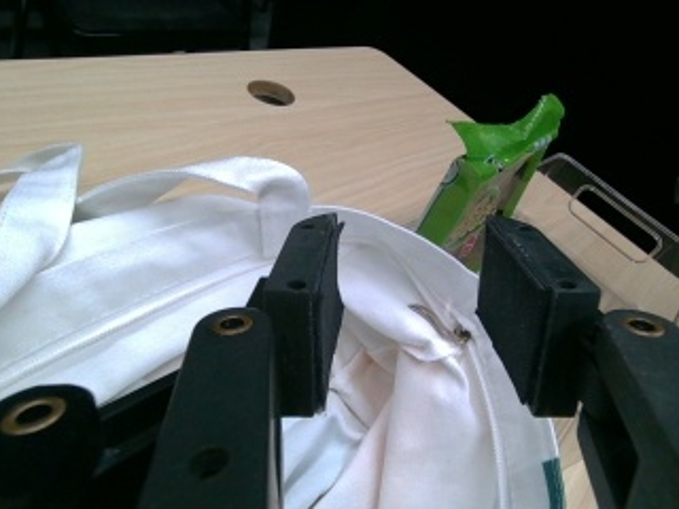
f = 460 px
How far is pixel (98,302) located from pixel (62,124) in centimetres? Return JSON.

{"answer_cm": 23.4}

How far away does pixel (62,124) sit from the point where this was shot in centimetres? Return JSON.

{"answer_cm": 36.0}

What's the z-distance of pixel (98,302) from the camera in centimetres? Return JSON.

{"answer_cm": 18.9}

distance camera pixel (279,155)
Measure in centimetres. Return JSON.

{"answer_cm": 41.4}

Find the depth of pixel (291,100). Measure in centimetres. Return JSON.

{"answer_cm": 48.9}

